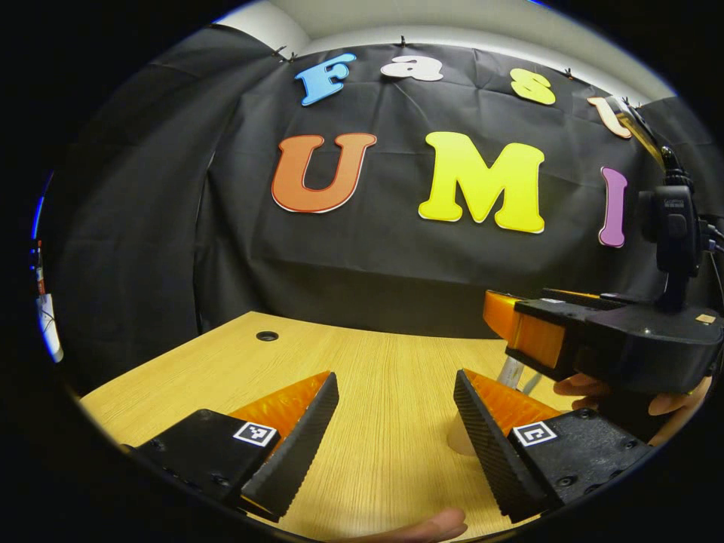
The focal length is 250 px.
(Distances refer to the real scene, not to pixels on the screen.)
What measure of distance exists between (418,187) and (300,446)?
0.59 meters

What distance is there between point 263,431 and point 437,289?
52.6 cm

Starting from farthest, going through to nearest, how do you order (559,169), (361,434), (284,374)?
1. (559,169)
2. (284,374)
3. (361,434)

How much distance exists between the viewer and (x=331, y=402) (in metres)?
0.12

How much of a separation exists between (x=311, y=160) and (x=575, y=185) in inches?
30.45

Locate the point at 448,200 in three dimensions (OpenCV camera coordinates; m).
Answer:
(0.203, -0.196, 0.533)

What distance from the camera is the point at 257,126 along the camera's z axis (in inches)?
22.82

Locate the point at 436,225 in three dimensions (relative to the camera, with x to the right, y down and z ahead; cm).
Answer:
(17.4, -12.7, 54.3)

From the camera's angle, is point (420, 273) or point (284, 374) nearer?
point (284, 374)

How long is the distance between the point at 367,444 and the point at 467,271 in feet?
1.53

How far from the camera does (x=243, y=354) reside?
0.38m

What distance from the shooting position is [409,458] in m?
0.17

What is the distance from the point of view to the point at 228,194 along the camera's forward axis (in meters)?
0.60

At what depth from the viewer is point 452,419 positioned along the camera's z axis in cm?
24.1

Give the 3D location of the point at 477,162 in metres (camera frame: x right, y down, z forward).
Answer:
(0.285, -0.325, 0.510)

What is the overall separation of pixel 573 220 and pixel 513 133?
1.101ft

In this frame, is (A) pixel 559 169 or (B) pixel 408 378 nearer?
(B) pixel 408 378

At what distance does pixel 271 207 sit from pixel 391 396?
1.872 feet

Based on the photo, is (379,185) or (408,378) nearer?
(408,378)

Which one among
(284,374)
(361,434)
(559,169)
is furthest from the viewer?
(559,169)

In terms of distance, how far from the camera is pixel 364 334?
542 millimetres

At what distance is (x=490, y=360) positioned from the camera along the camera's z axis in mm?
412

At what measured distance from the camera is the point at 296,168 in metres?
0.59
